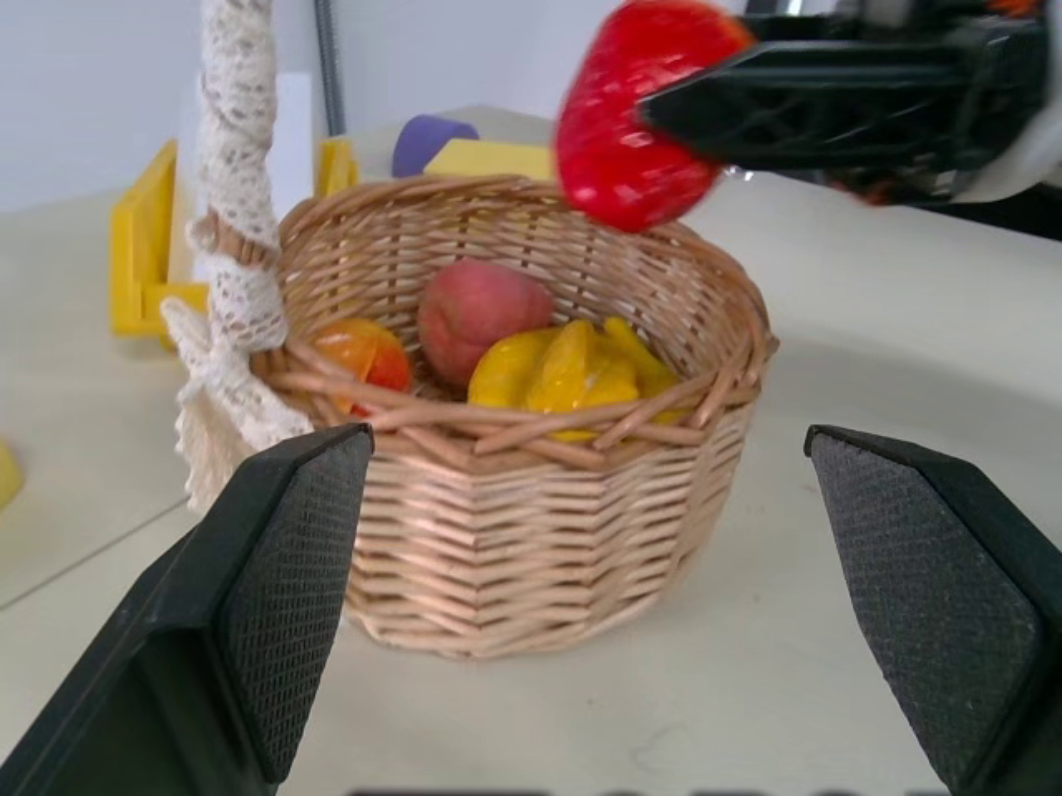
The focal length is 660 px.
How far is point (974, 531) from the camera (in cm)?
6.7
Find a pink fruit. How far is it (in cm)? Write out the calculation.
Position in the image: (483, 320)
Opposite edges: (421, 350), (527, 275)
Size in the image = √((527 - 421)² + (350 - 275)²) = 130 px
Physical size ≈ 6.4 cm
Depth = focal length · physical size / size in the image = 660 · 6.4 / 130 = 32.5 cm
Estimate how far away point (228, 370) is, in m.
0.18
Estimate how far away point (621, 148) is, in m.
0.17
